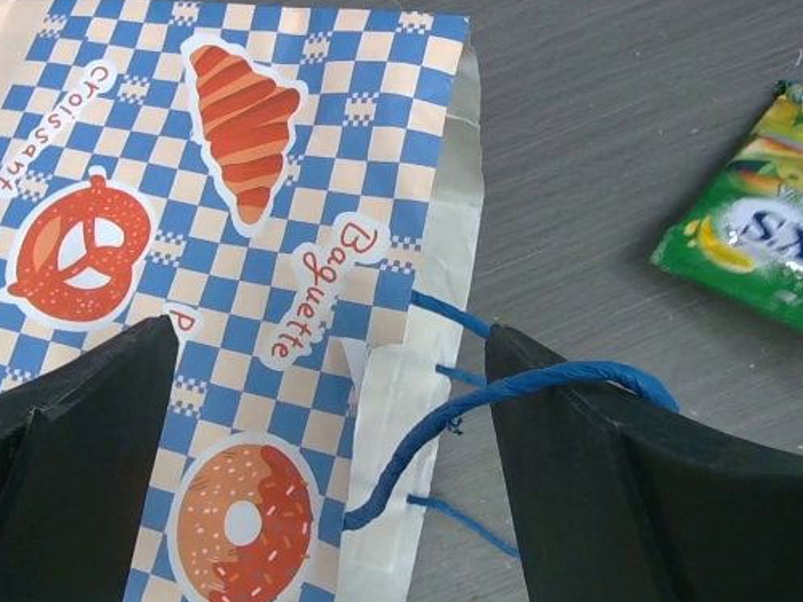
How far is the green packet displaced sideways from the gripper fingers?
=> Right: 24.0 cm.
What is the Euclidean distance from the gripper fingertips to the bag near [63, 170]?
=> Around 12.9 cm.
How far does the arm still need to advance before the fingertips are even with the green packet?
=> Around 14.9 cm.
